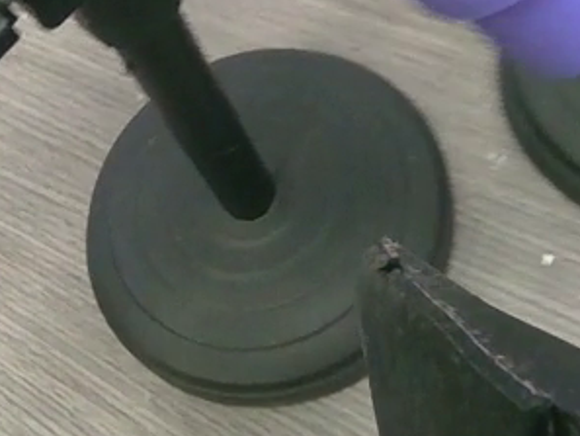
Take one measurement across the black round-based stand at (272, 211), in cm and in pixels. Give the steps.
True size ≈ 10.9 cm
Edge pixels: (156, 370), (374, 74)
Size in the image = √((374 − 156)² + (370 − 74)²) = 368 px
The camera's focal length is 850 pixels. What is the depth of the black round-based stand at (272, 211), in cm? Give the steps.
Depth = focal length × true size ÷ size in the image = 850 × 10.9 ÷ 368 = 25.2 cm
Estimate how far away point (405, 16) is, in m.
0.280
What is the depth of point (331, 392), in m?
0.231
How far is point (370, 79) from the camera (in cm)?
25.6
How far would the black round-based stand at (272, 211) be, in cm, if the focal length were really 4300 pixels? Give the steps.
Depth = focal length × true size ÷ size in the image = 4300 × 10.9 ÷ 368 = 127.4 cm
